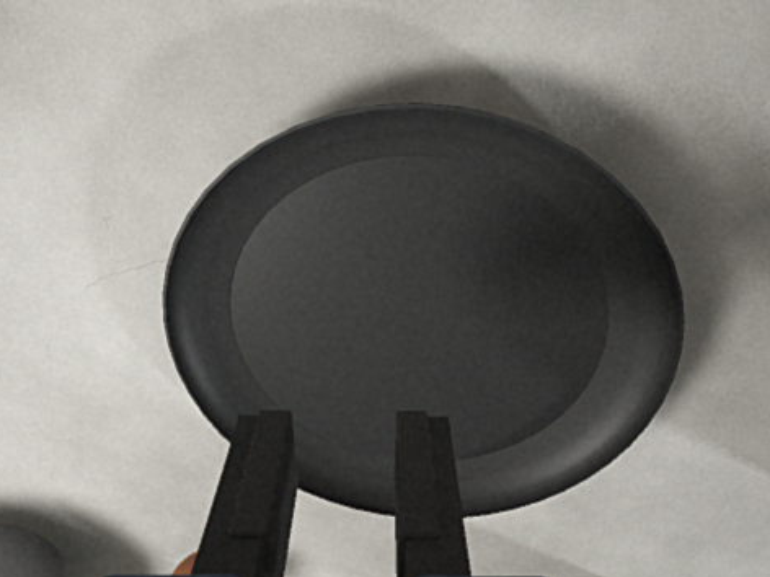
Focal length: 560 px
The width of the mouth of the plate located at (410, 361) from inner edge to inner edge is 16 centimeters.
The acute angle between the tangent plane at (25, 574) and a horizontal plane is 60°.
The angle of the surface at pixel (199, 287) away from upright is 59°.
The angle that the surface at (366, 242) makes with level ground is 0°.
